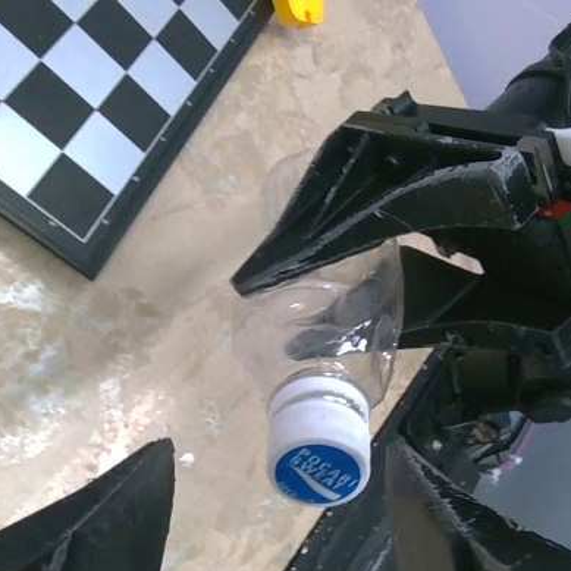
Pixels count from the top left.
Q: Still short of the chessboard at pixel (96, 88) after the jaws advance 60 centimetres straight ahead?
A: No
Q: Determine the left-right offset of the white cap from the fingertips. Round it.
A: 1 centimetre right
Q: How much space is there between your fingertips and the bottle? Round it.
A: ~5 centimetres
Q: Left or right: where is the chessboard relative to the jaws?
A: Left
